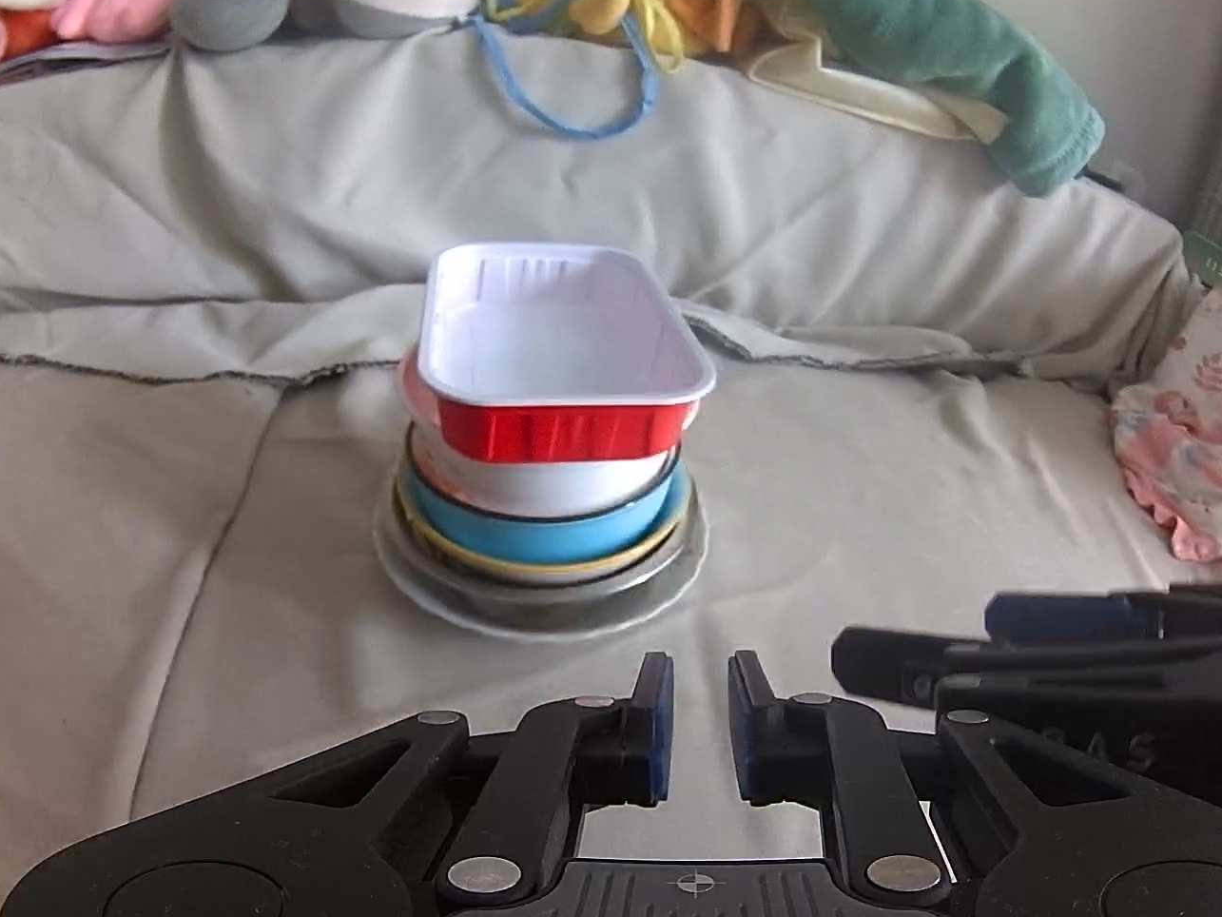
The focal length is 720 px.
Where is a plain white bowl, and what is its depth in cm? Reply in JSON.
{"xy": [550, 488], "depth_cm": 30.0}
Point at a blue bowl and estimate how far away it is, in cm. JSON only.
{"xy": [572, 539], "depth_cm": 31.8}
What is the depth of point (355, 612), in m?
0.36
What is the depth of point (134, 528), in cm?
36.1
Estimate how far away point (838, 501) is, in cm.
51.6
